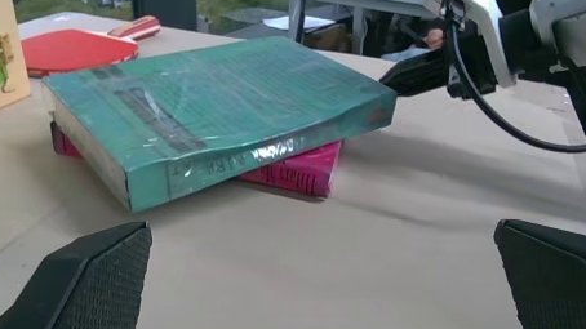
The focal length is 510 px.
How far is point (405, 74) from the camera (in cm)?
42.9
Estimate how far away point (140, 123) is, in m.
0.341
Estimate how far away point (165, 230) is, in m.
0.330
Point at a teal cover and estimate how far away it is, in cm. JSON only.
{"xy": [167, 127], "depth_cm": 33.9}
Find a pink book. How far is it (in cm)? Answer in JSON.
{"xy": [305, 174], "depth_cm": 36.1}
